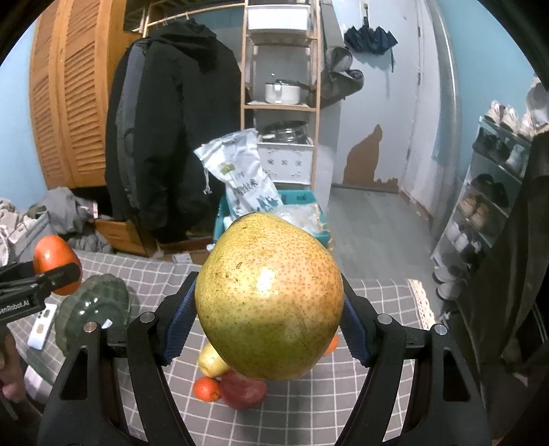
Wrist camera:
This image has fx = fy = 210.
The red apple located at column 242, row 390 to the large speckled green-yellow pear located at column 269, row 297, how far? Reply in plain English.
approx 26.3 cm
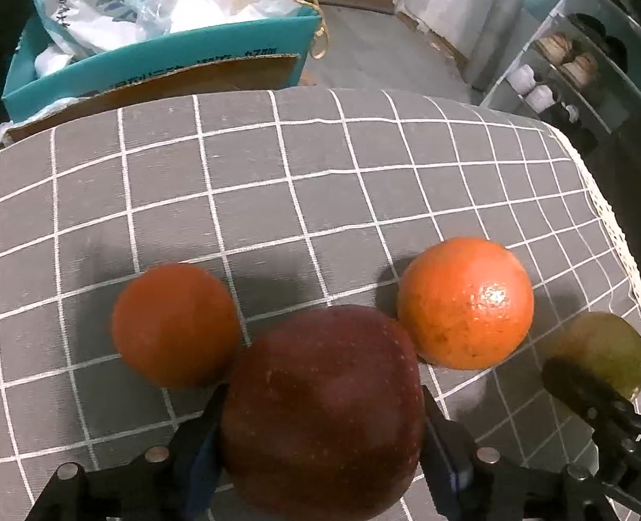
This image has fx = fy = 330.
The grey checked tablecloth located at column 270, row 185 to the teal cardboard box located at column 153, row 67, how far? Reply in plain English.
approx 23.0 cm
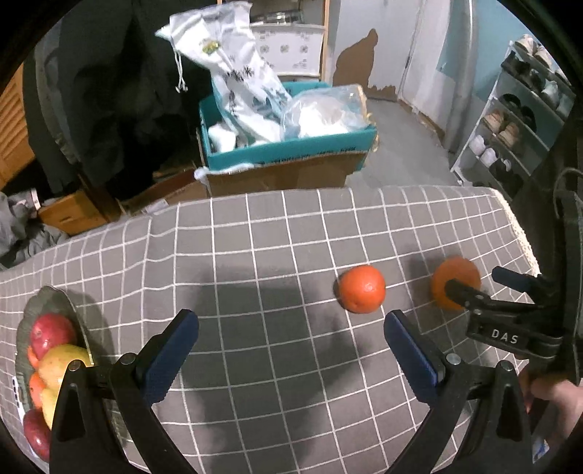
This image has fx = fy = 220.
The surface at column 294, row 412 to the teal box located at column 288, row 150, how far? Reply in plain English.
approx 38.6 cm
